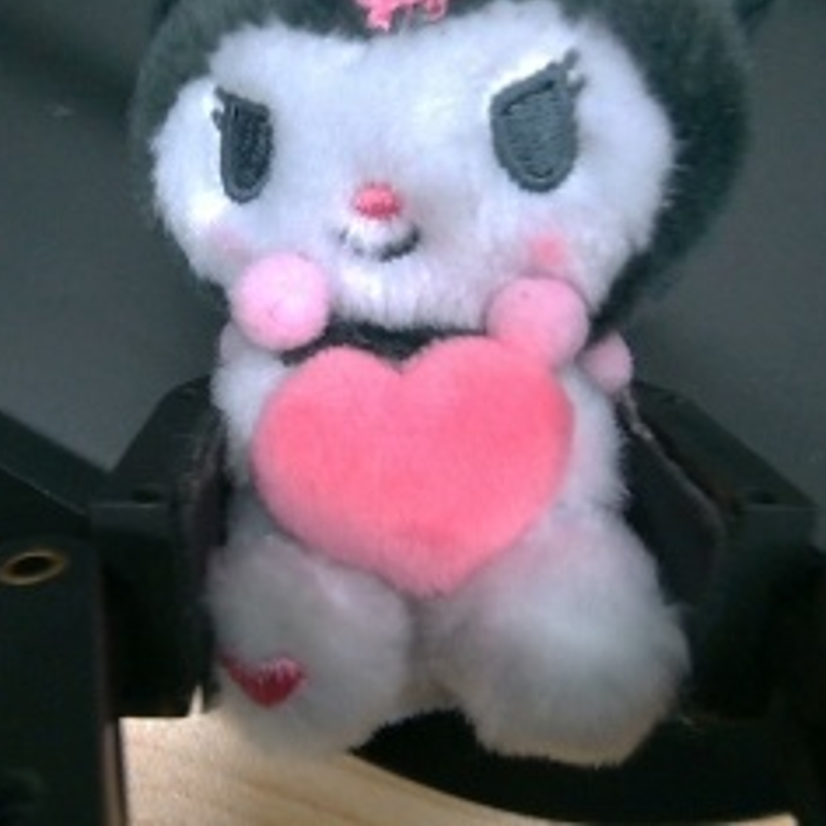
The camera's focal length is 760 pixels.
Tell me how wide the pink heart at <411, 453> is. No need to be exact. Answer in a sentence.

The width of the pink heart at <411, 453> is 1 inch.

